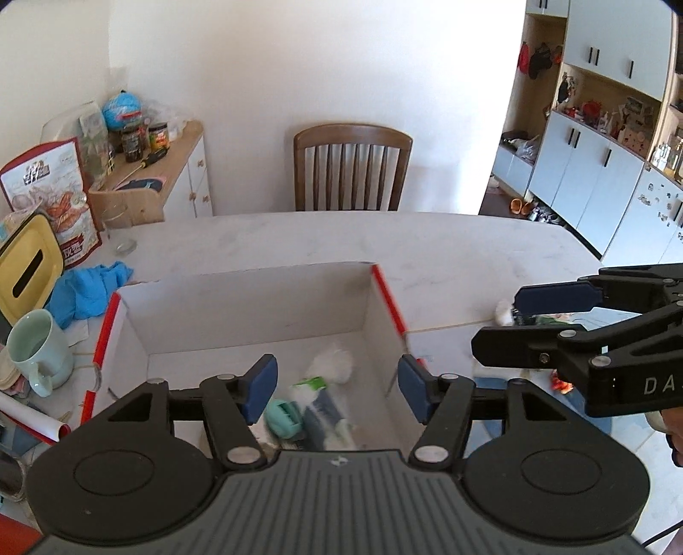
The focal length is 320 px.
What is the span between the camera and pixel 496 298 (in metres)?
0.478

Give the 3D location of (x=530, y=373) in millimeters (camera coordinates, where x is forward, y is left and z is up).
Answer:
(368, -263, -122)

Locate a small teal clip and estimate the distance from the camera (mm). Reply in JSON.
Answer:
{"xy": [283, 419], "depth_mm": 268}

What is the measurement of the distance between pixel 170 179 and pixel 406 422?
28.33 inches

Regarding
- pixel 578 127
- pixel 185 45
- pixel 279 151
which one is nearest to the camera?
pixel 185 45

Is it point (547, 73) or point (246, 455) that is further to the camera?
point (547, 73)

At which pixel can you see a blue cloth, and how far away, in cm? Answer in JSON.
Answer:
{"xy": [86, 290], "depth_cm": 35.8}

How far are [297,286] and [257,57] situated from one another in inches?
38.97

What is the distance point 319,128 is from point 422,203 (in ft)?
2.138

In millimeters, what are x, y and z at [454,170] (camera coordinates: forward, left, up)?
(1372, -549, 533)

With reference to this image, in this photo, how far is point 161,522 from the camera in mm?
36

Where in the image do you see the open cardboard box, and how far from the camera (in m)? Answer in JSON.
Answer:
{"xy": [256, 316], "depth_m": 0.349}

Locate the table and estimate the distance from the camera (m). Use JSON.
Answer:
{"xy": [427, 243], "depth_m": 0.574}

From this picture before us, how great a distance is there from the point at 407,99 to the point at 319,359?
115.6 cm

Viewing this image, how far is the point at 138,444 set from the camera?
0.054 m

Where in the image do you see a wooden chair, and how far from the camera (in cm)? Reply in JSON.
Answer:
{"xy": [352, 171], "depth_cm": 121.3}

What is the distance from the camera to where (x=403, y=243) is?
567 millimetres

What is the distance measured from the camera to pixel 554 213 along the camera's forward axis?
2.276 m

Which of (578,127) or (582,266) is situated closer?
(582,266)

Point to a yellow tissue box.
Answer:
(28, 265)

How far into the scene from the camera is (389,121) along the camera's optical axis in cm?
115.6

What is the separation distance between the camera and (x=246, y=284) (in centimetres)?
31.9

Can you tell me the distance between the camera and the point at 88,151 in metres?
0.579
